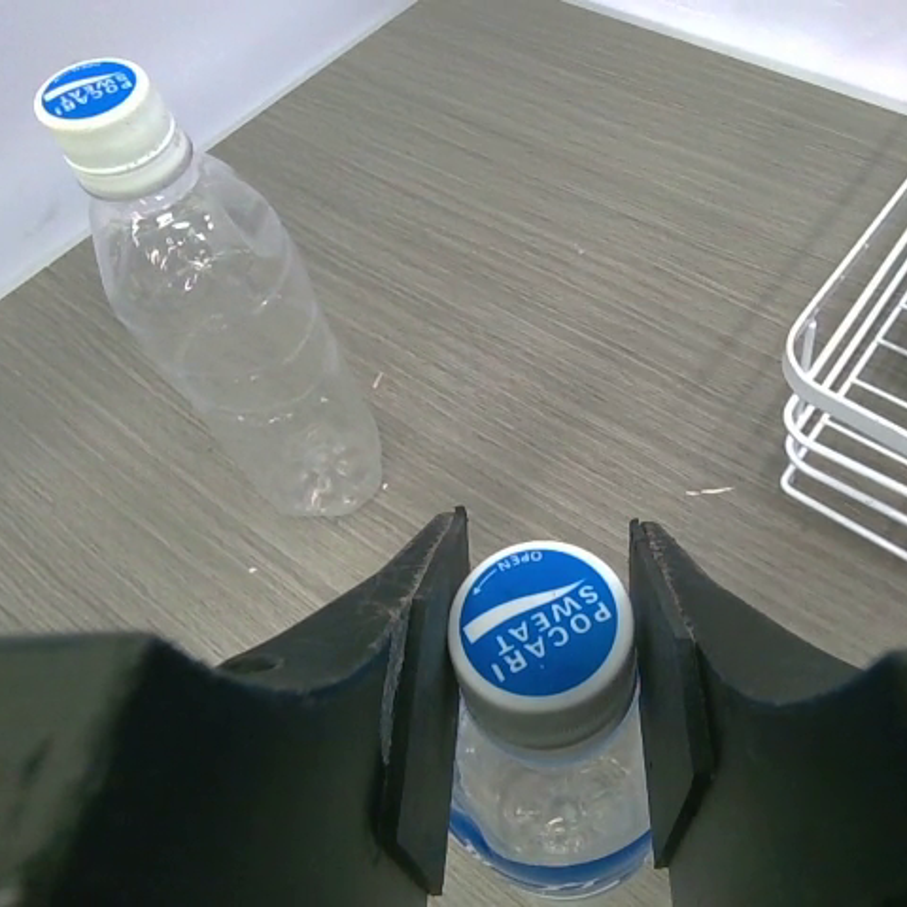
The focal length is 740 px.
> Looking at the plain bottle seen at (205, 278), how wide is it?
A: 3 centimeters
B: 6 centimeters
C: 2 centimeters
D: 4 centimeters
B
